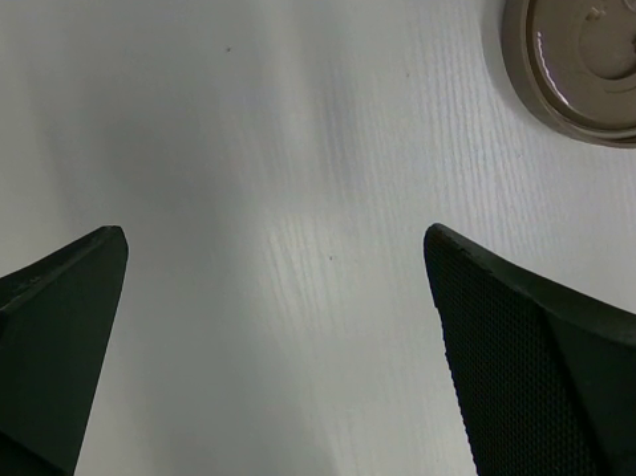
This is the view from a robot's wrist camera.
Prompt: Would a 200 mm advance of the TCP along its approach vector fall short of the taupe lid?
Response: no

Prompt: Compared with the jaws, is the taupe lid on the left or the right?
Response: right

